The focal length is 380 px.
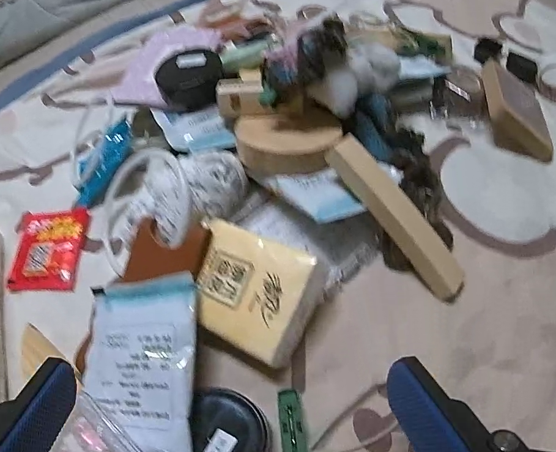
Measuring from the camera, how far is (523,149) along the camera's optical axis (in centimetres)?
23.8

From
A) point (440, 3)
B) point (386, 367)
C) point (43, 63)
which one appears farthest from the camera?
point (43, 63)

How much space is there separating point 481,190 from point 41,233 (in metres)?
0.310

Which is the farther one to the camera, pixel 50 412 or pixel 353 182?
pixel 353 182

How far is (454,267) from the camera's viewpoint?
0.180m

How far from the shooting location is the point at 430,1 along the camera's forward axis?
38.5 centimetres

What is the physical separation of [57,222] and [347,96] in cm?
21.8

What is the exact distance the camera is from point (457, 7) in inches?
14.78

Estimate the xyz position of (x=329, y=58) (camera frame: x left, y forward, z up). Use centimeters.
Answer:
(-3.1, 20.0, 9.6)

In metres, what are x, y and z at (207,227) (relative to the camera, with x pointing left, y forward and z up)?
(0.036, 0.187, -0.001)

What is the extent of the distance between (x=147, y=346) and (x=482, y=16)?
0.492m

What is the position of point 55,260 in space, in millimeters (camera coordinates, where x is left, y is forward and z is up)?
(152, 225, -22)

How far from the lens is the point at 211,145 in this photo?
231 mm

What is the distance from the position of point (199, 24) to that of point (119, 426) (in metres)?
0.310

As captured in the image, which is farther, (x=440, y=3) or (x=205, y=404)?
(x=440, y=3)

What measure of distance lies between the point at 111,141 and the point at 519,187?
295 mm

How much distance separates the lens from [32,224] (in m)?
0.246

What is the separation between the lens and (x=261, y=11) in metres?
0.362

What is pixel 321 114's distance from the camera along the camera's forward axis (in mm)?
235

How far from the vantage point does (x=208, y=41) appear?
27.8cm

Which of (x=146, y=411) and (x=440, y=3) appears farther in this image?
(x=440, y=3)

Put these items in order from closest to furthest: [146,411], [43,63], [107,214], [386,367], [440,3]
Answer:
[146,411] → [386,367] → [107,214] → [440,3] → [43,63]

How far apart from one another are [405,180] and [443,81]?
0.117 metres
